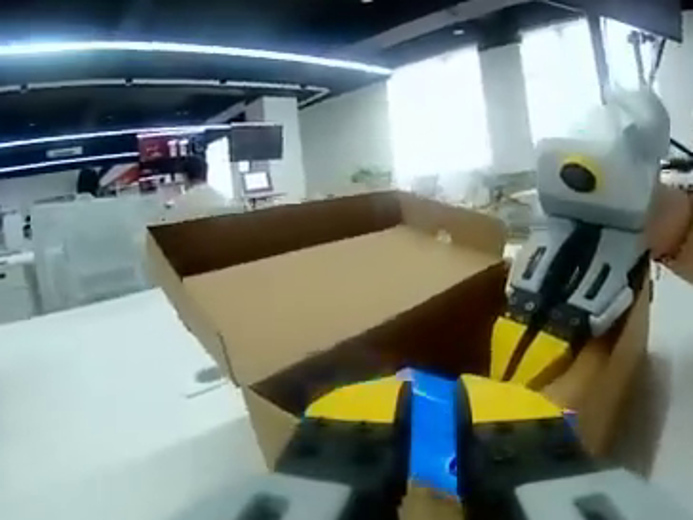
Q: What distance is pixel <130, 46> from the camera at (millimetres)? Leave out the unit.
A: 3015
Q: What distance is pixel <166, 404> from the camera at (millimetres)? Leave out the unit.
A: 365
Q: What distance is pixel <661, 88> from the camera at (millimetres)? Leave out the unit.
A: 2837
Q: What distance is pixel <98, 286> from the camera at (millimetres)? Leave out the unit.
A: 943
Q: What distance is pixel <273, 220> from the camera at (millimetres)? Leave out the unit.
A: 371
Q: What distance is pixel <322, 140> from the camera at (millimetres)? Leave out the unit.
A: 5992
